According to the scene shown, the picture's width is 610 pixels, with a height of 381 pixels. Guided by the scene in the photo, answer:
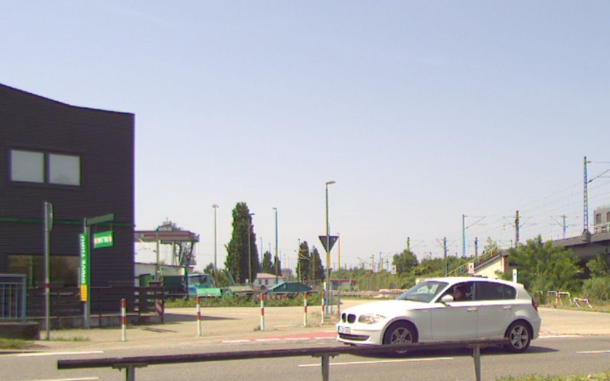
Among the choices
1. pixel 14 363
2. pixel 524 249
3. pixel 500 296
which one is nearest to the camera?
pixel 14 363

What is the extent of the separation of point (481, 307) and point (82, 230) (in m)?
14.2

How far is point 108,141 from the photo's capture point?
2731cm

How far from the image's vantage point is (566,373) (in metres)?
8.79

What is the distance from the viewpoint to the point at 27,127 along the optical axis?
25911 mm

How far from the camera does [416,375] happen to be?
9.72m

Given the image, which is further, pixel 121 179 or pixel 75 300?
pixel 121 179

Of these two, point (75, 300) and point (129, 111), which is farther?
point (129, 111)

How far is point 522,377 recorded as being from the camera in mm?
8373

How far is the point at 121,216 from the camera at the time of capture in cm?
2731

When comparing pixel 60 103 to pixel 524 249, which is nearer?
pixel 60 103

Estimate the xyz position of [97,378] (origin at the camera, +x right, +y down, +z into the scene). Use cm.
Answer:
(-264, 235, 945)

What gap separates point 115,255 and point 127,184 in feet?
8.31

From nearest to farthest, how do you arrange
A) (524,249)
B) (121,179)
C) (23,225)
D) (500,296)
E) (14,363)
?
(14,363) → (500,296) → (23,225) → (121,179) → (524,249)

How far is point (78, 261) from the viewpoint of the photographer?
2640 centimetres

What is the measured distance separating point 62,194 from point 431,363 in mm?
18652

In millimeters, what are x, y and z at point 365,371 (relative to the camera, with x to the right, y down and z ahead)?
(868, 2473, 9971)

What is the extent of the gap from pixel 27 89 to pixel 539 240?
46863mm

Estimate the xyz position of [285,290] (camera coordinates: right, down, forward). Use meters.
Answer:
(-1.35, 7.48, 55.53)

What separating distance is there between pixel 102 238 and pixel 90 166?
574 cm

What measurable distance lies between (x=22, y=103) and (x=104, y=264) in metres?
5.83

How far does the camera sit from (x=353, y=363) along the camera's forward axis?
11103mm

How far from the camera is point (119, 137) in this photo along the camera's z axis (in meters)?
27.5
